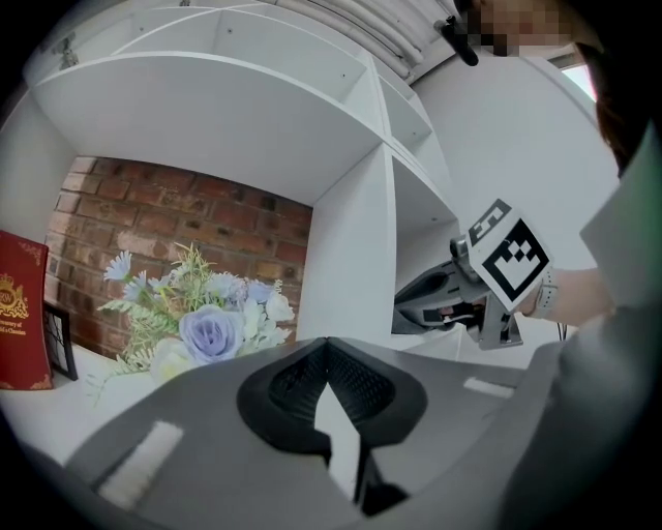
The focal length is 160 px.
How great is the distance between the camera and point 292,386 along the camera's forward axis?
0.066 meters

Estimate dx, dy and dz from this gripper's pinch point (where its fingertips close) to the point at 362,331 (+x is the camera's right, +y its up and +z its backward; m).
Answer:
(0.029, -0.021, -0.048)

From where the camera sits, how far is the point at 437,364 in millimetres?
57

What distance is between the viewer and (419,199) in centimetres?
26.5

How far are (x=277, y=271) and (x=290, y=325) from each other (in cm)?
14.7

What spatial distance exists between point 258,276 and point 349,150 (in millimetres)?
332

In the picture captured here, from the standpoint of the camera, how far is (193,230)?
29.4cm

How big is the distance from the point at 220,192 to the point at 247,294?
314 millimetres

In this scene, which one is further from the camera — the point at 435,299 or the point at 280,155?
the point at 280,155

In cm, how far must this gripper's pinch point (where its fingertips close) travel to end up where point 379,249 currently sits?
9.5

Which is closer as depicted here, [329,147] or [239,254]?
[329,147]

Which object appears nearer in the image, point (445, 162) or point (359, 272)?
point (359, 272)

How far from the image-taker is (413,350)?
13.41 inches

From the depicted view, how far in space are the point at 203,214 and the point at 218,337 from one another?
360 mm

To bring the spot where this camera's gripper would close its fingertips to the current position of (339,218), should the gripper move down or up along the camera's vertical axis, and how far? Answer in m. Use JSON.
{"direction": "up", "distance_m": 0.124}

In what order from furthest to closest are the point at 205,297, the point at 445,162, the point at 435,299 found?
the point at 445,162 > the point at 435,299 > the point at 205,297

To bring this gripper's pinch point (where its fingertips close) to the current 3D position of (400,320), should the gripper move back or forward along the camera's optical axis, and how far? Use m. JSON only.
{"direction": "forward", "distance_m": 0.075}

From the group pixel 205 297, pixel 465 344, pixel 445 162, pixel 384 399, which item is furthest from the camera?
pixel 445 162

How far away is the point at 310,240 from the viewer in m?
0.343

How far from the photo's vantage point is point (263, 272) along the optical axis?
1.229 ft

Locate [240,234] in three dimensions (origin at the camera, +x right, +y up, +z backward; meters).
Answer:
(-0.217, 0.070, -0.352)

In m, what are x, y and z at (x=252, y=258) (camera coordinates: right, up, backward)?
(-0.187, 0.011, -0.364)

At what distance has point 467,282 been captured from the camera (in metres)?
0.127

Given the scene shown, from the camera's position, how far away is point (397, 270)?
43.8 cm

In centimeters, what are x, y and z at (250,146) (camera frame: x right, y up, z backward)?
(-12.4, 18.7, -20.1)

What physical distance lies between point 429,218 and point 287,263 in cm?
37.7

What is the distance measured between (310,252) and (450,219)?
33.9 cm
